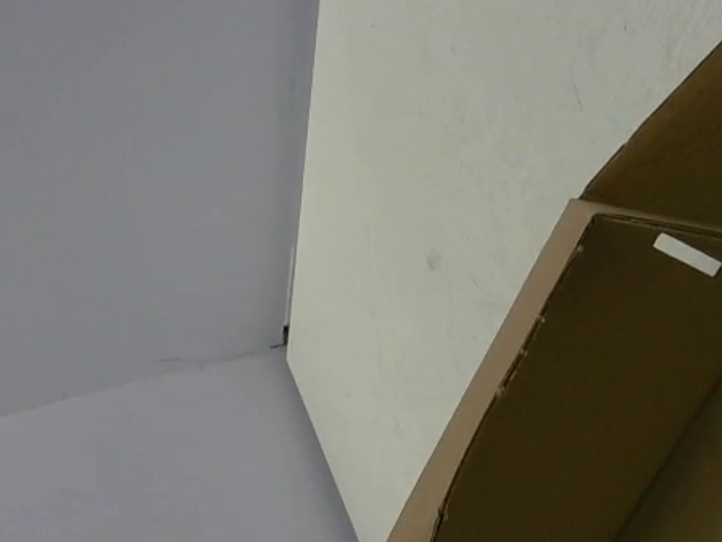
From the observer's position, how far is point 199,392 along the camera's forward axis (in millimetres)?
855

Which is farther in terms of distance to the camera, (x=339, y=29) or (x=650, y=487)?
(x=339, y=29)

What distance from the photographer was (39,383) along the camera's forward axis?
76.8cm

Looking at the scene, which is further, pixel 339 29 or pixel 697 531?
pixel 339 29

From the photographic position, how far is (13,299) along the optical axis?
26.25 inches

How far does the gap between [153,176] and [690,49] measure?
0.515 meters

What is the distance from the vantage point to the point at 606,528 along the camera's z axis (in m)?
0.188

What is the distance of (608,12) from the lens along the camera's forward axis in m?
0.241

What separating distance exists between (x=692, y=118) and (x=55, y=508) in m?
0.796

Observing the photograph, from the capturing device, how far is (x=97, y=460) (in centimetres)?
78.2

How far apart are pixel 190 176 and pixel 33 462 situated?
1.369ft

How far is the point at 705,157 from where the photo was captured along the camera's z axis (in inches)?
6.05

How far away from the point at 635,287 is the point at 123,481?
0.748 meters

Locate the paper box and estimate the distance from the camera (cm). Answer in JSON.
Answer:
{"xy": [648, 415], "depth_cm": 17.9}

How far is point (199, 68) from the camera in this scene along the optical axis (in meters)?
0.560

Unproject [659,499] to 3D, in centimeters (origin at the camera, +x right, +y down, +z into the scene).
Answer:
(9.4, 7.1, 18.8)

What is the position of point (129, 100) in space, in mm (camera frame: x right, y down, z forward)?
(-196, -144, 562)

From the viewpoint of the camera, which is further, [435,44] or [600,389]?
[435,44]
